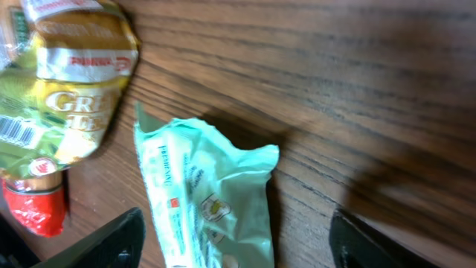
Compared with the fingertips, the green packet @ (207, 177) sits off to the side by 12 mm left.
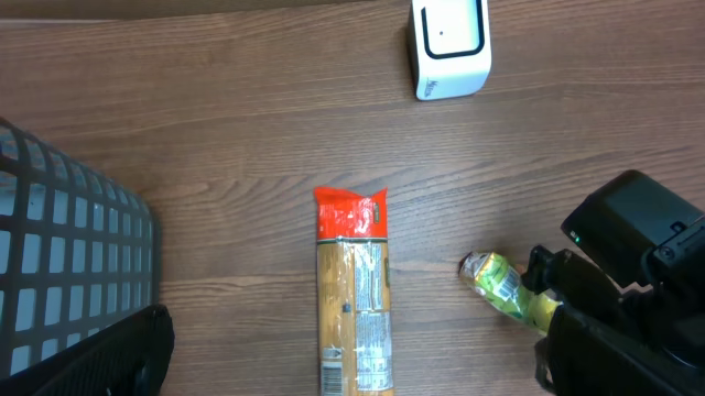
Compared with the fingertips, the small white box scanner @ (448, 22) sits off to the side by 111 mm right.
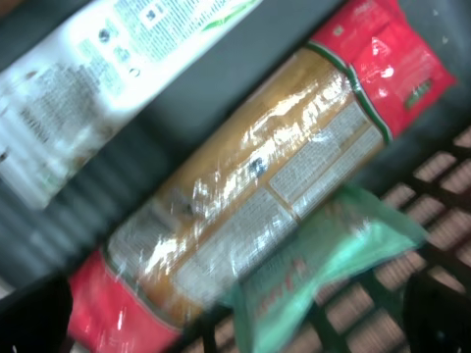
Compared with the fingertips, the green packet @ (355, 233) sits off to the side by 68 mm right.
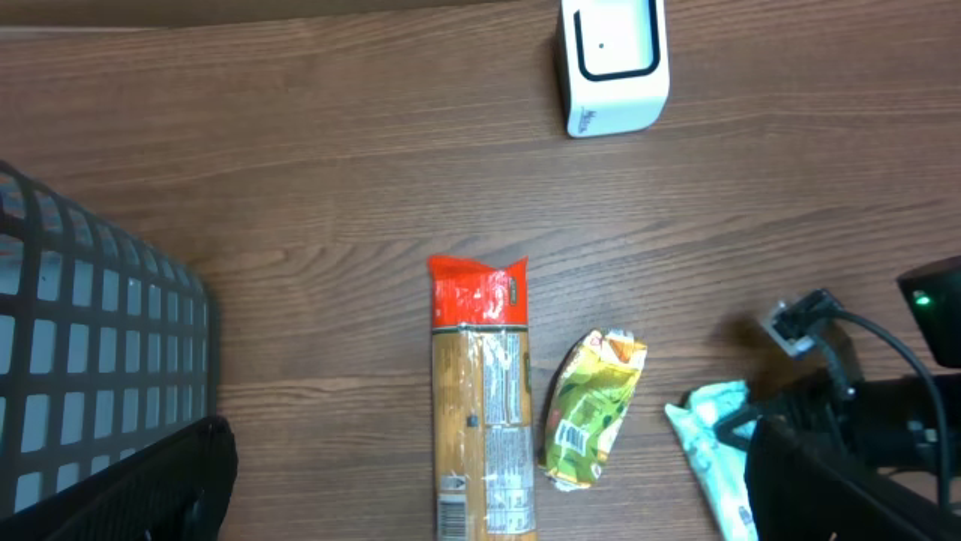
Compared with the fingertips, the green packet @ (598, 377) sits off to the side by 96 mm right.
